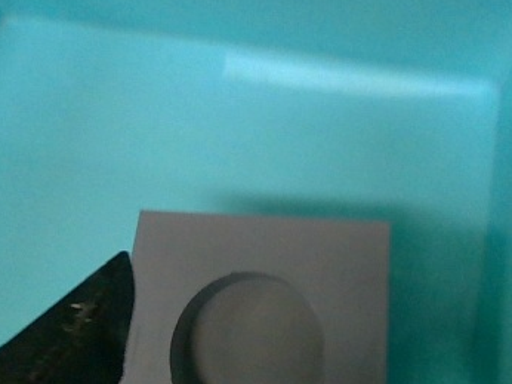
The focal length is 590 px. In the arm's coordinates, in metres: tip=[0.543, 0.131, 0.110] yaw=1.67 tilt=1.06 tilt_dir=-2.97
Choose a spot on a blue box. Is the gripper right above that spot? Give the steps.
Blue box: at (59, 61)
Where the gripper would land: (364, 366)
Offset right in the image ≈ -0.171 m
Offset up in the image ≈ 0.178 m
Image right, in the arm's axes = (cos(yaw), sin(yaw)) = (cos(1.67), sin(1.67)) = (-0.099, 0.995)
Image up, in the arm's axes = (-sin(yaw), cos(yaw)) = (-0.995, -0.099)
Move = offset right × image right + offset up × image up = -0.171 × (-0.099, 0.995) + 0.178 × (-0.995, -0.099) = (-0.160, -0.188) m
Goal = tip + move = (0.543, 0.131) + (-0.160, -0.188) = (0.383, -0.057) m
Distance to move = √((-0.160)² + (-0.188)²) = 0.247 m
Lined up (within 0.02 m)? 0.247 ≥ 0.02, so no
